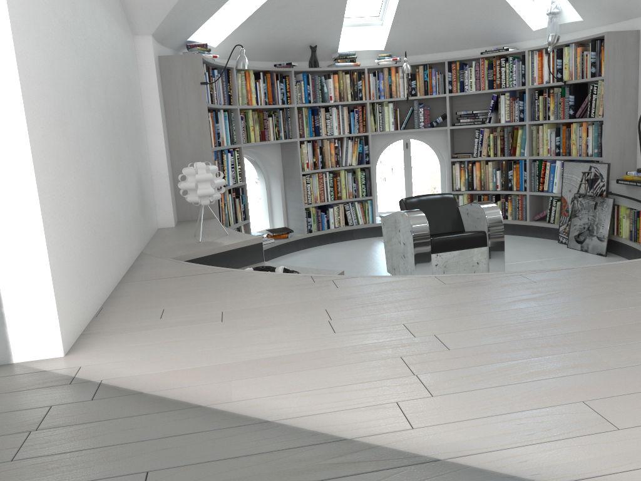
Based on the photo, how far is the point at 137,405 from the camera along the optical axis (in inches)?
59.0

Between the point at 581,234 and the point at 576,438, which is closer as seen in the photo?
the point at 576,438

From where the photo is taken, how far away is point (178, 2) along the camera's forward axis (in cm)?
389

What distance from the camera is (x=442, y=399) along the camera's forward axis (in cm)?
141

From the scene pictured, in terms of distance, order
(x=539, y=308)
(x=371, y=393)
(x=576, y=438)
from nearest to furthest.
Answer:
(x=576, y=438)
(x=371, y=393)
(x=539, y=308)

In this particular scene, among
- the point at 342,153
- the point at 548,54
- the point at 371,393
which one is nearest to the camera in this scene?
the point at 371,393

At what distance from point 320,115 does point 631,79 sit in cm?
320

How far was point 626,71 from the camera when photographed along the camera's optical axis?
516 centimetres

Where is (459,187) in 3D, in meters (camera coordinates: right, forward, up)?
(1.67, 6.65, 0.43)

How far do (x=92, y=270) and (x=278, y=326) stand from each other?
2.96 ft

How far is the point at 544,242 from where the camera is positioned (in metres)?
5.93

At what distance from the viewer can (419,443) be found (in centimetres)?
122

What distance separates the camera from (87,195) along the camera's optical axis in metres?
2.39

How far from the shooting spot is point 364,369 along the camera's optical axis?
1.61 m

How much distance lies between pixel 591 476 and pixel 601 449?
10 centimetres

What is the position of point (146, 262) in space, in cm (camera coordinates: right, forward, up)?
(-101, 323, -23)

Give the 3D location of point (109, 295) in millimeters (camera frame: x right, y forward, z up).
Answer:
(-986, 2598, -334)

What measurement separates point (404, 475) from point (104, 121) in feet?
7.94

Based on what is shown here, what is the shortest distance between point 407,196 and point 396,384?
19.2ft

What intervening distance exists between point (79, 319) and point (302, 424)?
3.80 feet

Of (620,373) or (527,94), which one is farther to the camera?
(527,94)

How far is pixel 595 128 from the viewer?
5399mm

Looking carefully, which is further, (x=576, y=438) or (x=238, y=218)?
(x=238, y=218)
